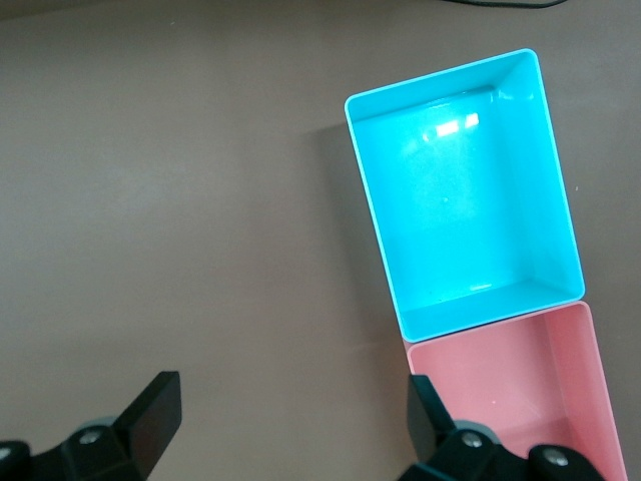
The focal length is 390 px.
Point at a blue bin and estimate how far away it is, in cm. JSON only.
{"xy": [455, 147], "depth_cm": 57.3}
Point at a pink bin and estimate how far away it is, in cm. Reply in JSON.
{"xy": [524, 376], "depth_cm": 60.0}
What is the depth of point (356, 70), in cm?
56.4
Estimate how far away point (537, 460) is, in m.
0.096
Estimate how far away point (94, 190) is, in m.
0.586
